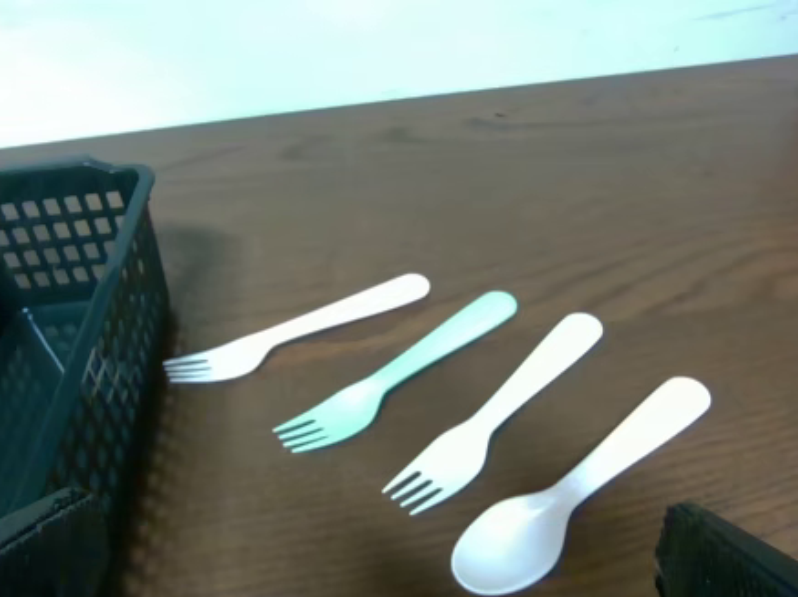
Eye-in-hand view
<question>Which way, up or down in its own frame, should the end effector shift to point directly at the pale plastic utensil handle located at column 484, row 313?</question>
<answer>down</answer>
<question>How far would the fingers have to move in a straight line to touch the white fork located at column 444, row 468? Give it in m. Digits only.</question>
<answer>0.178</answer>
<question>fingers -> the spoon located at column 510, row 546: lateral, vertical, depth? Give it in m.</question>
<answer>0.053 to the right / 0.108 down / 0.108 forward</answer>
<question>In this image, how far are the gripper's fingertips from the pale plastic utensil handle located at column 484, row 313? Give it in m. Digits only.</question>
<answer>0.260</answer>
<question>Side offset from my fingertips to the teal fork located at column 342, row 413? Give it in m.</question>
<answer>0.018 to the left</answer>
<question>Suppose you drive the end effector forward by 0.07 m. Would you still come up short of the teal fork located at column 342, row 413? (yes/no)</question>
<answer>yes</answer>
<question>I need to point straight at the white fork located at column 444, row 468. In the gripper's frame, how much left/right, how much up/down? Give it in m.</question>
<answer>0.030 to the right / 0.099 down</answer>
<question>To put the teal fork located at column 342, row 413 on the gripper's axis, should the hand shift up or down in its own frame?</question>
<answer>down</answer>
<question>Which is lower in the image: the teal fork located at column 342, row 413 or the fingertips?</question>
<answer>the fingertips</answer>
